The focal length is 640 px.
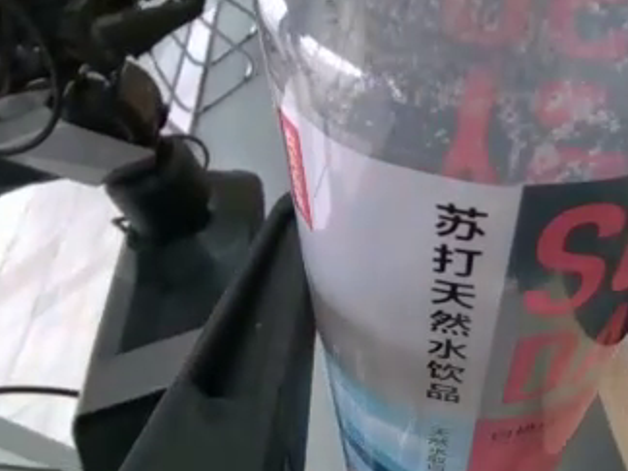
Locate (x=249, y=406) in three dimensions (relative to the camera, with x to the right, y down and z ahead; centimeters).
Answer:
(-0.8, 2.2, 8.4)

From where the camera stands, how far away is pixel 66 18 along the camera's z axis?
0.457 meters

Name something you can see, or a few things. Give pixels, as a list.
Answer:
- bottle (518, 219)

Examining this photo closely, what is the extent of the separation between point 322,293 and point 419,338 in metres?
0.018

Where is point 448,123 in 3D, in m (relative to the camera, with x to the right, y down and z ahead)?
(0.013, -0.011, 0.060)

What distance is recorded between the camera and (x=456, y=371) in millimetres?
86

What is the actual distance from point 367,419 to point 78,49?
0.427m

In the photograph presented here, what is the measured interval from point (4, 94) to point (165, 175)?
0.410 ft

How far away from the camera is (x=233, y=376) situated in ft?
0.295

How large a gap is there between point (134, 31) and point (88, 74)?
6.7 centimetres

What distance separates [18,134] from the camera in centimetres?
49.7

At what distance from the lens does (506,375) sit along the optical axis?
3.37 inches

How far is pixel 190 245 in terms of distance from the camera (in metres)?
0.561

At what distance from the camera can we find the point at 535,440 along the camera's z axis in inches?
4.09

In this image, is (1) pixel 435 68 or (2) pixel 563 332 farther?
(2) pixel 563 332

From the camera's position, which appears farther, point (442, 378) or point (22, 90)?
point (22, 90)

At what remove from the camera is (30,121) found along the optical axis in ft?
1.627
